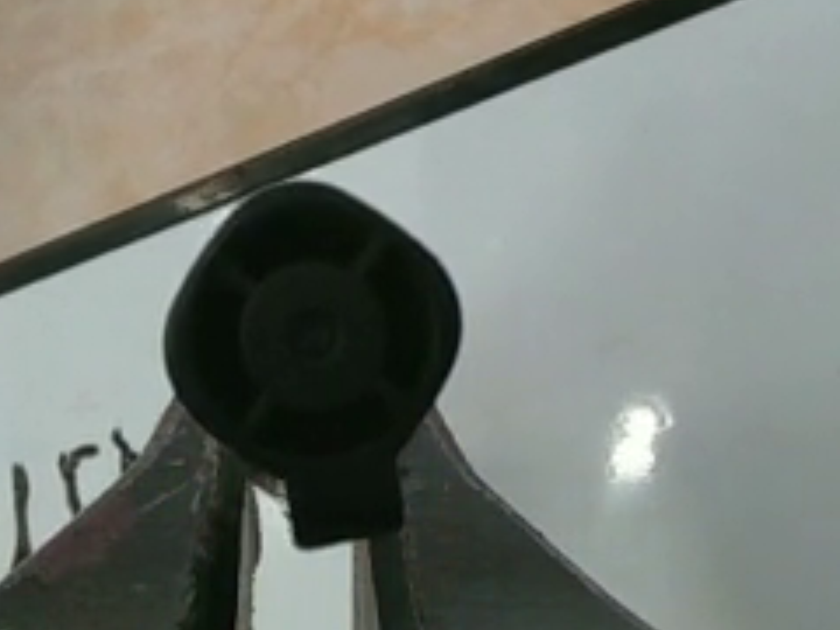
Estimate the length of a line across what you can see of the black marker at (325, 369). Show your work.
Physical size: about 1.7 cm
Edge pixels: (170, 317), (432, 406)
Size in the image = sqrt((432 - 170)^2 + (406 - 317)^2) = 277 px
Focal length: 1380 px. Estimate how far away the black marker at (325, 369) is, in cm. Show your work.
Depth = focal length * physical size / size in the image = 1380 * 1.7 / 277 = 8.5 cm
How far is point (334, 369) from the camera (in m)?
0.084
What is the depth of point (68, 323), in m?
0.240
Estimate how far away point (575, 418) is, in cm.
21.7
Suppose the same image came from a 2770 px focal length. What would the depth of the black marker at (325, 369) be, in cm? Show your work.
Depth = focal length * physical size / size in the image = 2770 * 1.7 / 277 = 17.0 cm
